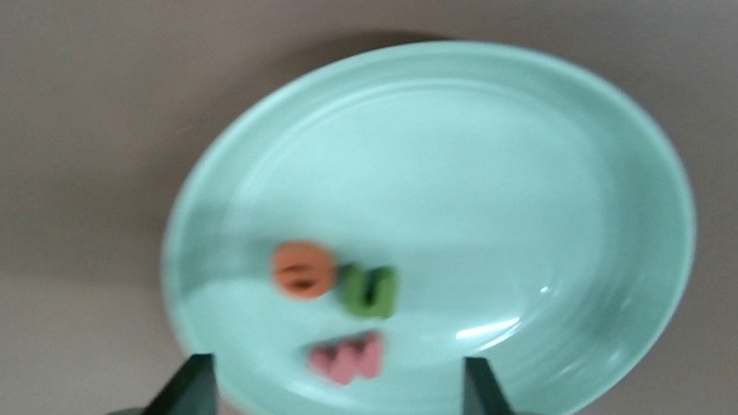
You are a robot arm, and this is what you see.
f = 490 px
Lining up with the round blue plate at (487, 169) — what's the left/right and up/down move for the gripper in inches? Round it. Answer in a sentence.
For the TCP to aim directly at the round blue plate at (487, 169), the required in-plane correction is 2 in to the right and 3 in up.
